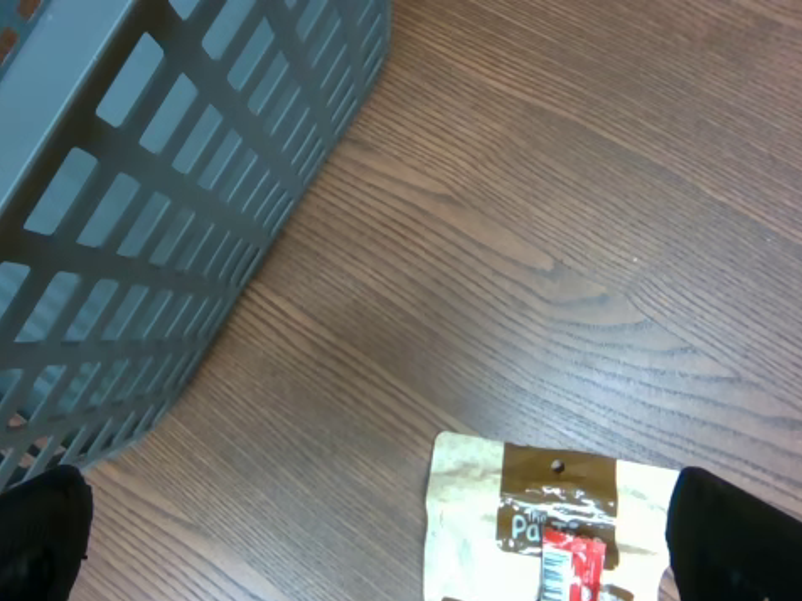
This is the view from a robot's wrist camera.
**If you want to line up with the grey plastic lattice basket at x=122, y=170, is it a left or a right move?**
The grey plastic lattice basket at x=122, y=170? left.

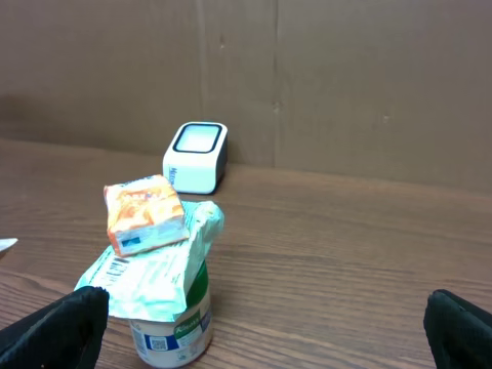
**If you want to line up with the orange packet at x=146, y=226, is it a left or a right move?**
The orange packet at x=146, y=226? left.

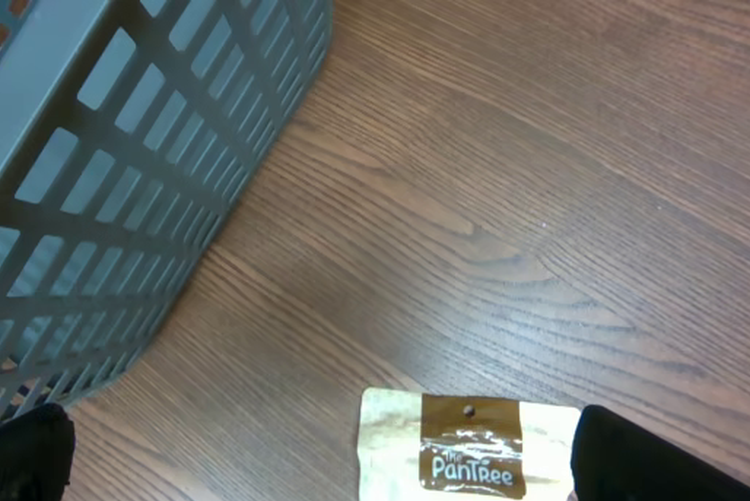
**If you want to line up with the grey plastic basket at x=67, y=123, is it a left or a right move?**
The grey plastic basket at x=67, y=123? left.

